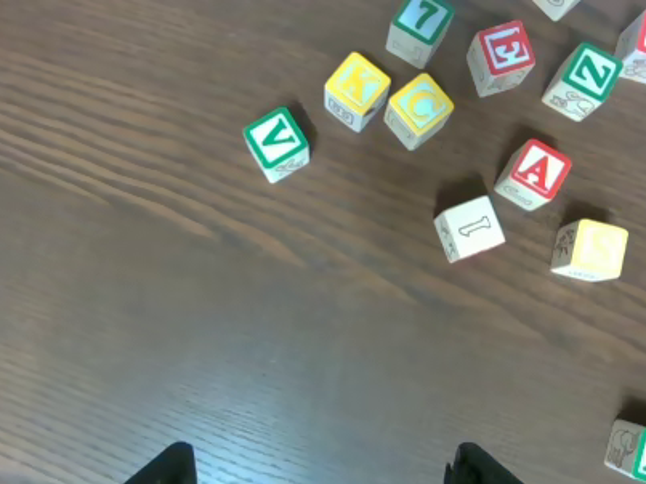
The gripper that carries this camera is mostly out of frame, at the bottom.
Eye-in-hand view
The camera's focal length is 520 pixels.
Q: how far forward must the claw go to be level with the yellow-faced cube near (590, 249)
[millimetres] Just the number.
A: 215
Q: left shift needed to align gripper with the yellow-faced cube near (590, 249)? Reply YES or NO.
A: NO
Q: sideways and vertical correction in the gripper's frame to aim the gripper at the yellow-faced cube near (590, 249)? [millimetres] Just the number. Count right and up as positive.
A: [161, -41]
